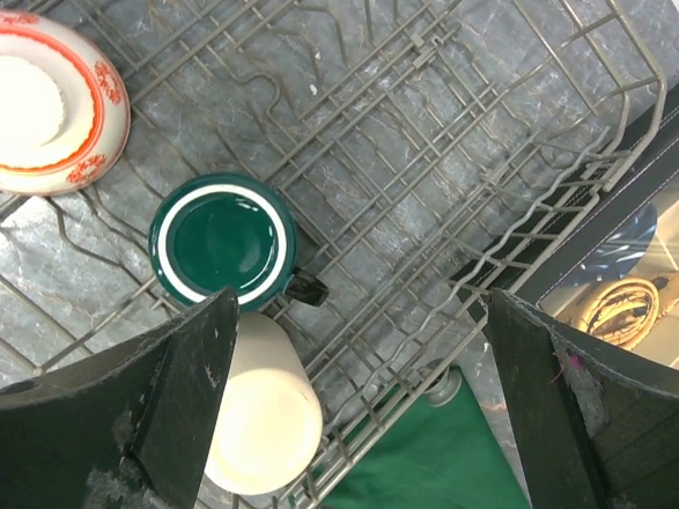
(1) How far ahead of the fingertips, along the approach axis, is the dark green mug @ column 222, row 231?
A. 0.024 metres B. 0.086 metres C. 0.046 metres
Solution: B.
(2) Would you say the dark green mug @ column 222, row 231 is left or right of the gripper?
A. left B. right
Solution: A.
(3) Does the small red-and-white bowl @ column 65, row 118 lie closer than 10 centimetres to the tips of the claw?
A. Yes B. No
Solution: B.
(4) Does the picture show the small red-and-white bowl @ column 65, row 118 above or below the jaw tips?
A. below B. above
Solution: B.
